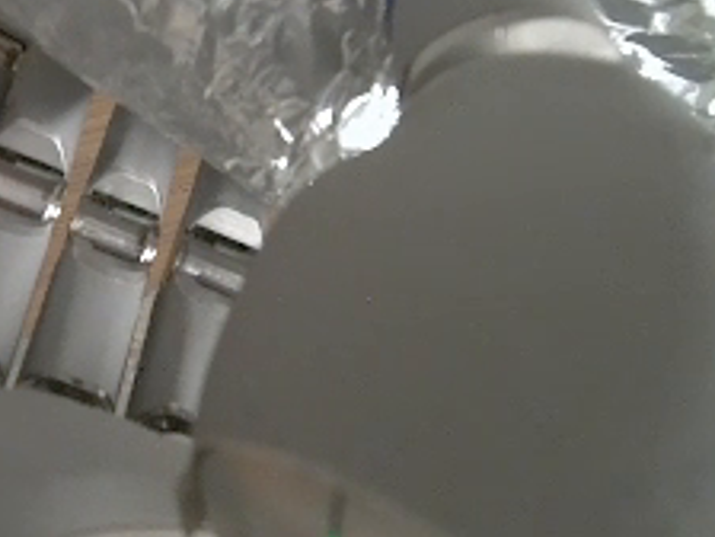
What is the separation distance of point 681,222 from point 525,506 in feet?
0.08

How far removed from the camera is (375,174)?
6.5 cm

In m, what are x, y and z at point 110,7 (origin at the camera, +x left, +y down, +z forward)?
(0.032, -0.032, 0.087)

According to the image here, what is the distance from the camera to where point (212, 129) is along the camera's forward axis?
10.3 centimetres

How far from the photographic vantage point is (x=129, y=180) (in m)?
0.12

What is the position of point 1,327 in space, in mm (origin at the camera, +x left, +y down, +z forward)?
(51, 9, 95)

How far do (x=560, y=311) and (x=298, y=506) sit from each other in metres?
0.02

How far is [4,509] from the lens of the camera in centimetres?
5.6

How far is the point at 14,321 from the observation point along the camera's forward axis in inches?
3.83

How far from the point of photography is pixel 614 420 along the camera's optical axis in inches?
2.01

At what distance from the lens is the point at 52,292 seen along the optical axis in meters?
0.11

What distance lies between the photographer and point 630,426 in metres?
0.05

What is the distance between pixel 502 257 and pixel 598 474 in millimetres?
15

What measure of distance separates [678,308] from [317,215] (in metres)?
0.03

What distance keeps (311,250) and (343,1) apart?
0.05m

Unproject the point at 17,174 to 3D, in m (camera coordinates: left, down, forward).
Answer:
(0.053, -0.014, 0.103)

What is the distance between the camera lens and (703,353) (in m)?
0.05
